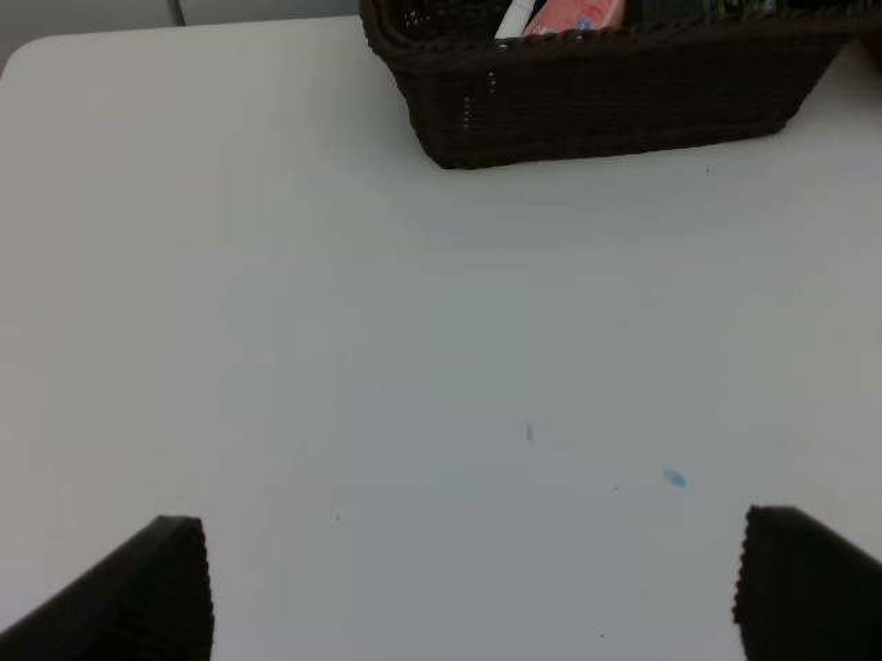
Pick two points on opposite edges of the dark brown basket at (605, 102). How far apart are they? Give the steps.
Real size ≈ 25.1 cm
Edges: (397, 84), (816, 84)
Apparent size = 816 − 397 = 419 px
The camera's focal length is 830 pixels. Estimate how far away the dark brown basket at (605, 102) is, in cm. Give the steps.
Depth = focal length × real size ÷ apparent size = 830 × 25.1 ÷ 419 = 49.7 cm
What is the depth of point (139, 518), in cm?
41.8
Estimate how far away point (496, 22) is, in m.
0.612
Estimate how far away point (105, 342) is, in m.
0.484
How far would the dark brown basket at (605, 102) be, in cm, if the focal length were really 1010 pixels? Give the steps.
Depth = focal length × real size ÷ apparent size = 1010 × 25.1 ÷ 419 = 60.5 cm
